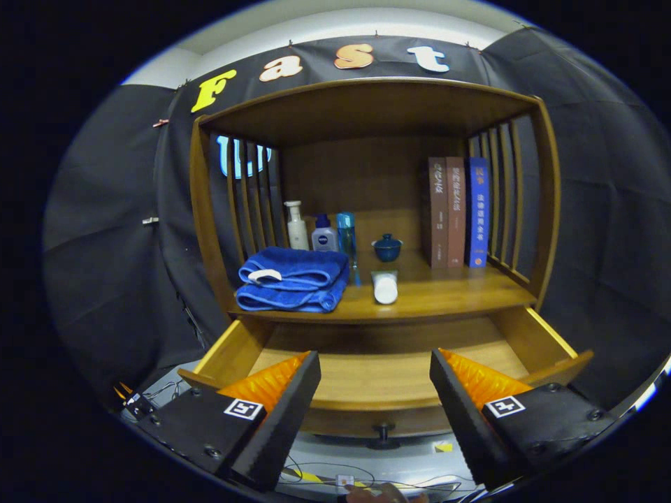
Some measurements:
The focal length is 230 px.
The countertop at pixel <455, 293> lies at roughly 0.338 m from the camera.
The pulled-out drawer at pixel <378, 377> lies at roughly 0.309 m from the camera.
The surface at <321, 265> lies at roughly 0.388 m from the camera.
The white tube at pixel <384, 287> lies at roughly 0.350 m from the camera.
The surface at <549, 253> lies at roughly 0.226 m from the camera.
